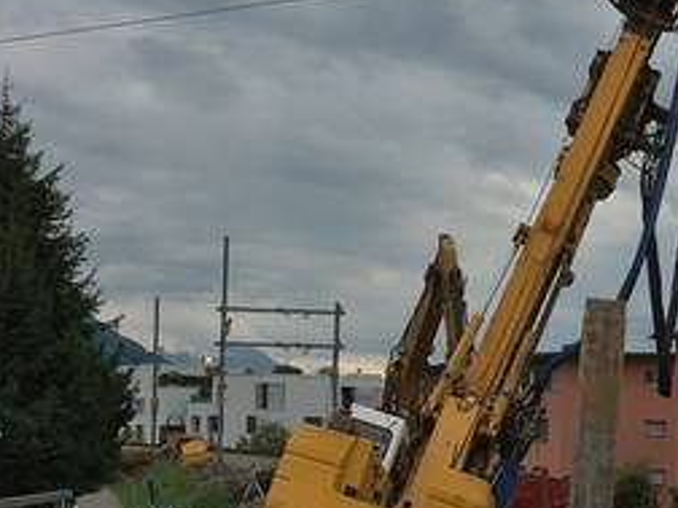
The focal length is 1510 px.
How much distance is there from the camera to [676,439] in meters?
58.8

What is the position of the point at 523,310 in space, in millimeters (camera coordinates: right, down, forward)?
(1985, 609, 16173)

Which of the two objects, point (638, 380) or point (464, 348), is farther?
point (638, 380)

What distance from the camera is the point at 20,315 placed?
36246 mm

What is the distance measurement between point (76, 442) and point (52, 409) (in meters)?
1.03

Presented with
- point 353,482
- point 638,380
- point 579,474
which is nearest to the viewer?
point 579,474

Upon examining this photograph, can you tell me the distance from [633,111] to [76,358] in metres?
22.2

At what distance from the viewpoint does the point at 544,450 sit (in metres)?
69.9

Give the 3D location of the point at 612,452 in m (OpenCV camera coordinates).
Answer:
(1.94, 1.42, 10.62)

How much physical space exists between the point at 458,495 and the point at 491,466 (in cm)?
188

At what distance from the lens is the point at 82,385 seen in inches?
1420

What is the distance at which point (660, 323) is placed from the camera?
16001 millimetres

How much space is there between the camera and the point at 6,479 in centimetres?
3480

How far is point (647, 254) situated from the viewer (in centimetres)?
1596

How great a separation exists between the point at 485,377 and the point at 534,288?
1.22 metres

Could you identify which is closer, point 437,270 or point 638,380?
point 437,270

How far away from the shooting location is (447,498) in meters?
14.2

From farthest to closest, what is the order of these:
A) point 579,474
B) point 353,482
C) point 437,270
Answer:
point 437,270, point 353,482, point 579,474

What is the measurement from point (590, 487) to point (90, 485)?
2705 cm

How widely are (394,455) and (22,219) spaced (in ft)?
82.6

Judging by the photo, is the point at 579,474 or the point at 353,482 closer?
the point at 579,474

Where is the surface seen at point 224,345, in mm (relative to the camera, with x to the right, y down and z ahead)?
(-3297, 2674, 44665)

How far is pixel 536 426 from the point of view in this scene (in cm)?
1641
